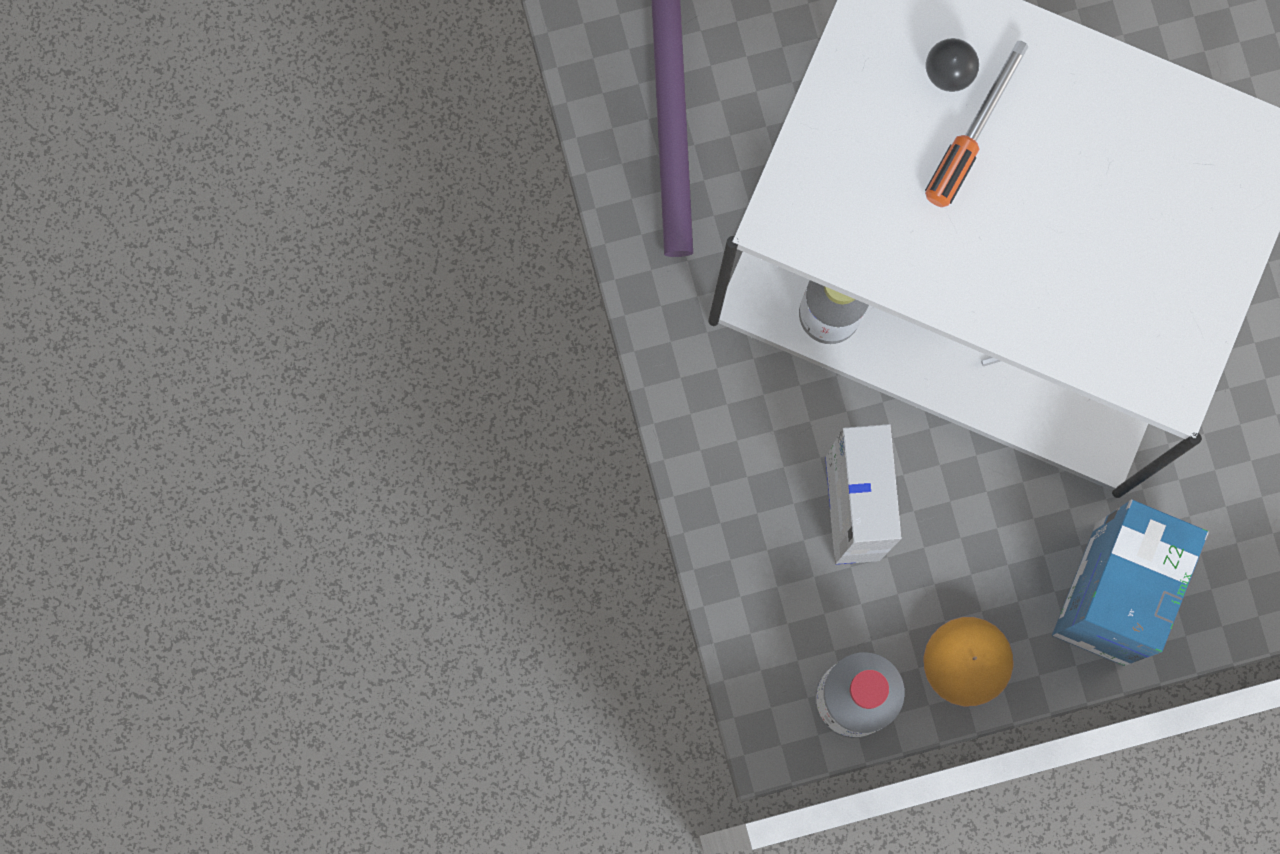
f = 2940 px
the box at 863,494 observed depth: 7.6ft.
the screwdriver at 967,143 observed depth: 7.1ft.
the ball at 952,65 observed depth: 7.1ft.
point 1003,666 observed depth: 7.9ft.
point 548,721 observed depth: 10.4ft.
point 495,593 observed depth: 10.4ft.
